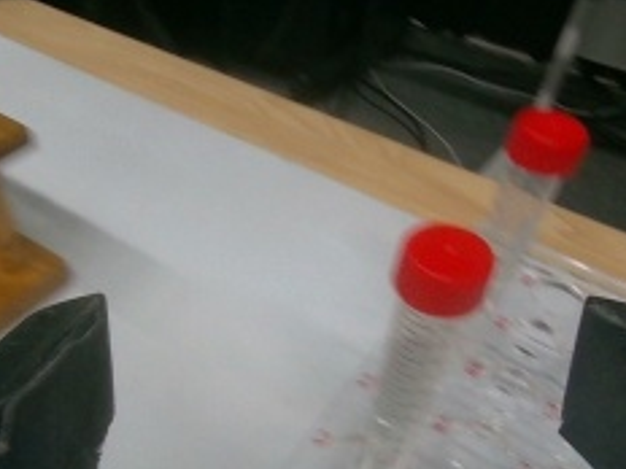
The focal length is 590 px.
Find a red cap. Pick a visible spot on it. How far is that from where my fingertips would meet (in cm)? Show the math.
Where the fingertips would meet: pixel (326, 330), depth ≈ 11.2 cm
Red cap: pixel (446, 254), depth ≈ 12.6 cm
Forward = object depth − fingertip depth = 12.6 − 11.2 = 1.4 cm
Right of the fingertips ≈ 2.7 cm
Down from the fingertips ≈ -1.5 cm
Total distance = √(forward² + right² + down²) = √(1.4² + 2.7² + (-1.5)²) = 3.4 cm
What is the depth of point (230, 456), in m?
0.230
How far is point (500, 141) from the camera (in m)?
1.602
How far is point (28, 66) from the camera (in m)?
0.441
